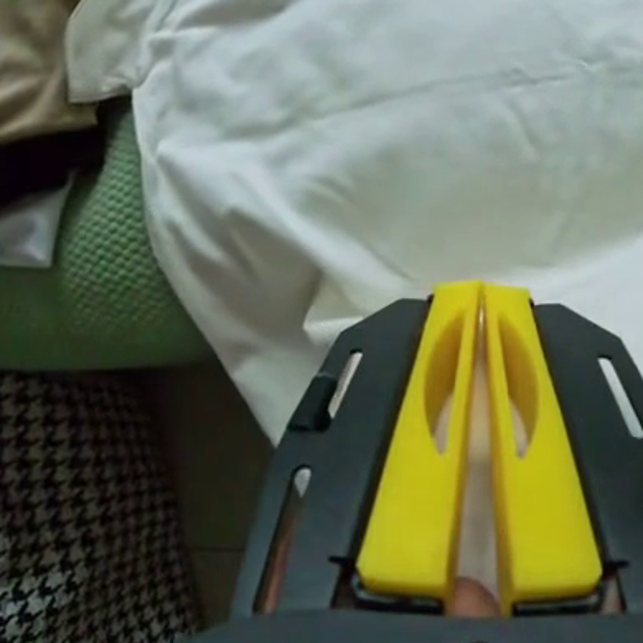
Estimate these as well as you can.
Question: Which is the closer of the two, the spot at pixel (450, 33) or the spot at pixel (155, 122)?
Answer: the spot at pixel (450, 33)

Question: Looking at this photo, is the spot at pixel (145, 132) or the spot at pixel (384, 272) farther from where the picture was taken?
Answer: the spot at pixel (145, 132)

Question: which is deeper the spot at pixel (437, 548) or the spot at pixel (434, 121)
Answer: the spot at pixel (434, 121)

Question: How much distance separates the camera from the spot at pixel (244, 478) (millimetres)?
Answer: 671 mm

